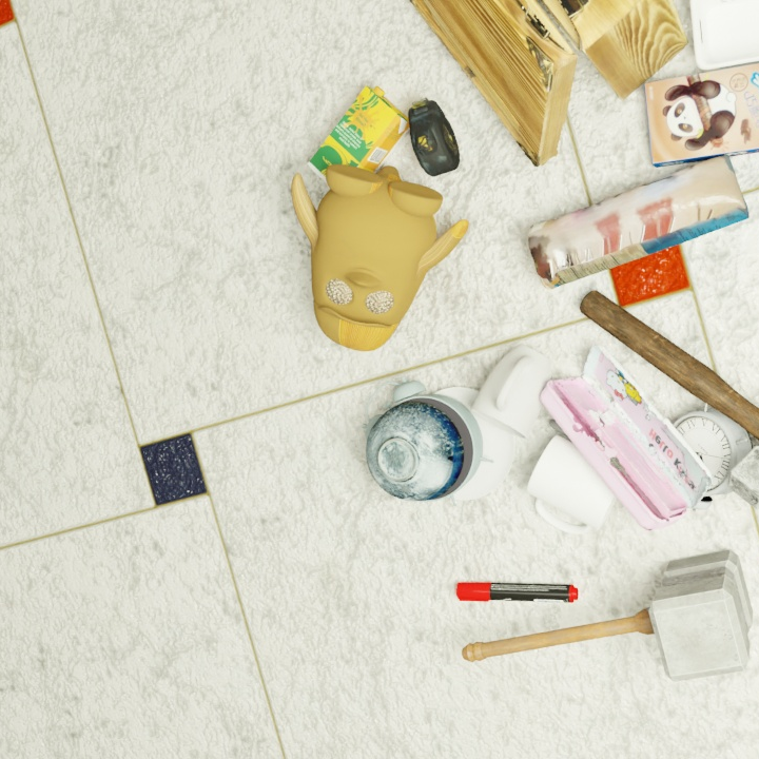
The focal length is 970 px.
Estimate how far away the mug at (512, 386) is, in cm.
107.1
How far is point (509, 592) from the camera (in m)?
1.13
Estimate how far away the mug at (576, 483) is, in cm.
109.1
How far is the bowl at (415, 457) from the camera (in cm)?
107.7
